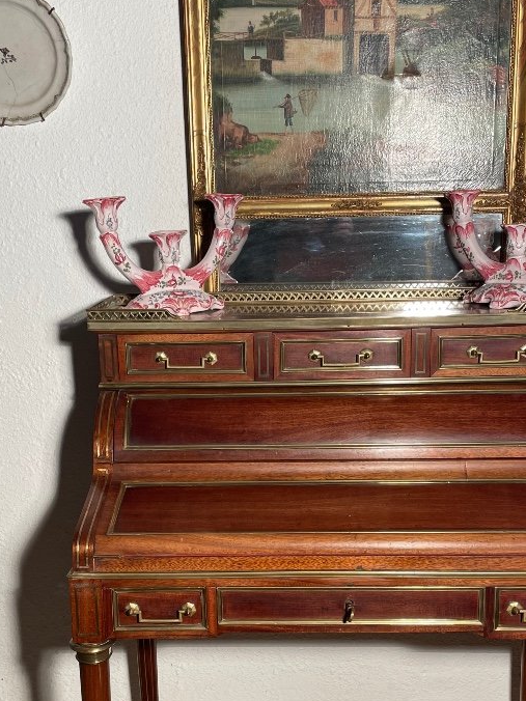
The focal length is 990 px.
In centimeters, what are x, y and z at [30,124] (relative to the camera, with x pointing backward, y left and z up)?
(-273, 62, 60)

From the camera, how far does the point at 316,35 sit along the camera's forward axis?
8.72 ft

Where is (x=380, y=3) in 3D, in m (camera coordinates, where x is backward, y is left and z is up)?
(-2.64, -0.30, 0.87)

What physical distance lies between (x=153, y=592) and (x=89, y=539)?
0.17m

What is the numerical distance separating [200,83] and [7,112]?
518 mm

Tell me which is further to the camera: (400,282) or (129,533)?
(400,282)

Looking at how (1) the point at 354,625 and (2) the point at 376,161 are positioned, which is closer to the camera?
(1) the point at 354,625

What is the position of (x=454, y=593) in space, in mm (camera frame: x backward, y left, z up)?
(-2021, -398, -503)

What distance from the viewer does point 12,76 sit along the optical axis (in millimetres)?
2698

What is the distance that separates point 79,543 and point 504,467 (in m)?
0.96

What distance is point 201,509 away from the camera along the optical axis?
213cm

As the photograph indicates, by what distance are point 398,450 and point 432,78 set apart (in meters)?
1.00

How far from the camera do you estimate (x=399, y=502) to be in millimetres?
2151

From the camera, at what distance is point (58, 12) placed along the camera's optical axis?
2689 mm

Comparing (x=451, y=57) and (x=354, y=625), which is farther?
(x=451, y=57)

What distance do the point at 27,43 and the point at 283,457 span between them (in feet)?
4.25

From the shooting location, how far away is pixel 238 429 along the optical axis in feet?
7.64

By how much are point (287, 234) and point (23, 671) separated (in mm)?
1527

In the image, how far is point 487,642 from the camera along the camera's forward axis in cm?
287

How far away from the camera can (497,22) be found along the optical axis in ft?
8.60

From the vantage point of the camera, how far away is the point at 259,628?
6.71 ft
